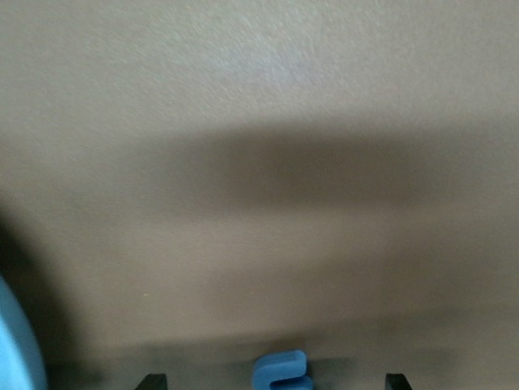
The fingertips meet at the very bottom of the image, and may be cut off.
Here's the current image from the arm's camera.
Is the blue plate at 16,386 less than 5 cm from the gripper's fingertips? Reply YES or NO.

NO.

